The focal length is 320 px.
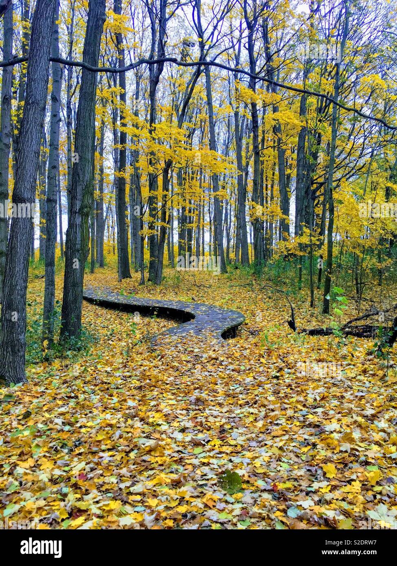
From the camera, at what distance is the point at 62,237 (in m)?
24.7

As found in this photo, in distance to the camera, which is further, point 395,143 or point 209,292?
point 209,292

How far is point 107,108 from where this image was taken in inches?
774

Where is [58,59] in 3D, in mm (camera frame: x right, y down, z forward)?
(-1815, -2898, 4180)

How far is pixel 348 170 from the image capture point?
14.1 meters

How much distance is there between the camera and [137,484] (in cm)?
275

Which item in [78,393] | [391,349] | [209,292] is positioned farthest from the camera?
[209,292]

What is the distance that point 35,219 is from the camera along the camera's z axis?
23938 mm

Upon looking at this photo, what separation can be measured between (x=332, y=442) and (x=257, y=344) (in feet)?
13.8

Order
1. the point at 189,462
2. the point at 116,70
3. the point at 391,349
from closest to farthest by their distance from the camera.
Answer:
the point at 189,462, the point at 116,70, the point at 391,349

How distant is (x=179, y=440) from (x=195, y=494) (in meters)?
0.89

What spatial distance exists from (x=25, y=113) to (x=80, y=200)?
8.26 ft

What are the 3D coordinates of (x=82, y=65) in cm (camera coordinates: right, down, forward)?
(-148, -277, 411)

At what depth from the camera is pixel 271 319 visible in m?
9.98

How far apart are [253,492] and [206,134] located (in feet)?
91.3

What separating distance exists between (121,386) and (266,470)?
2851 mm

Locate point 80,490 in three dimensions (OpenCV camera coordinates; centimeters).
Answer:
(-98, 173, 268)

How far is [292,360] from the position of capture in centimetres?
600

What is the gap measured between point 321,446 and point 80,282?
234 inches

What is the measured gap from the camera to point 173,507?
246cm

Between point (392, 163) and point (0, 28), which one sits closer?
point (0, 28)

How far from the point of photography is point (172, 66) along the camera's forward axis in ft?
65.4
